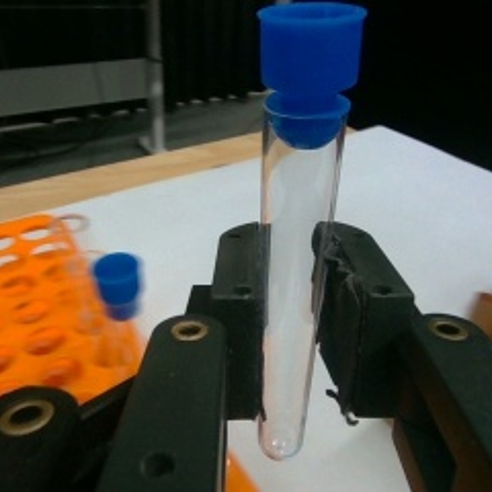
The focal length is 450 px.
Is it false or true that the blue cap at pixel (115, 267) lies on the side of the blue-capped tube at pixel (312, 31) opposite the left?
false
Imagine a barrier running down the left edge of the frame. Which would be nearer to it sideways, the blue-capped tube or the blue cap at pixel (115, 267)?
the blue cap
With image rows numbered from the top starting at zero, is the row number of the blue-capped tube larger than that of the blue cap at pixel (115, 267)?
no
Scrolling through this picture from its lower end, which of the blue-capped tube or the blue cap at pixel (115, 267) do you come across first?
the blue cap
